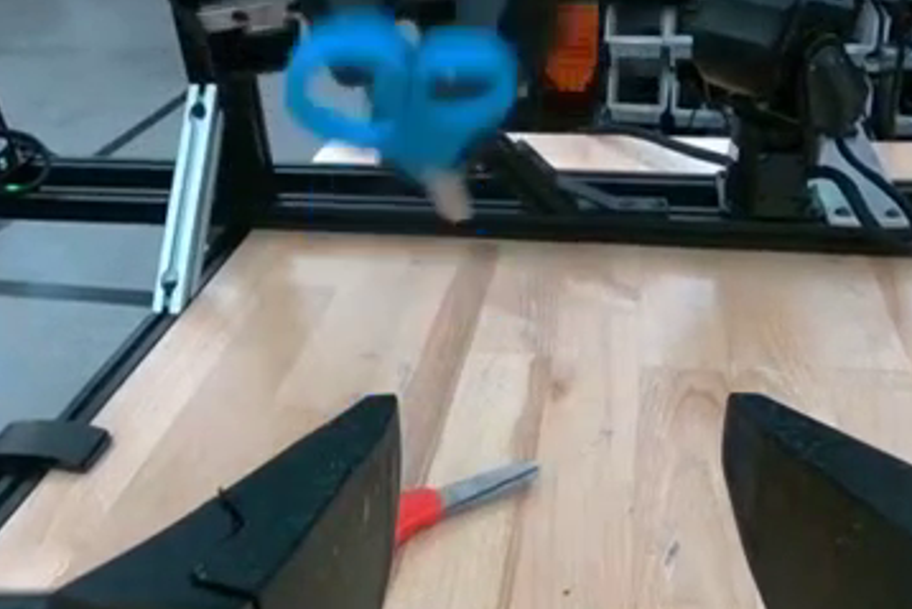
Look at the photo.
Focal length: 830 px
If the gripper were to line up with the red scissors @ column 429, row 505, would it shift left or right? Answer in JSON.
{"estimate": "left"}
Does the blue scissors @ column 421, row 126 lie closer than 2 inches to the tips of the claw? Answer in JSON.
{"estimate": false}
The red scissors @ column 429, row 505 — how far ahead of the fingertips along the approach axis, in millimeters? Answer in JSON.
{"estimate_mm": 203}
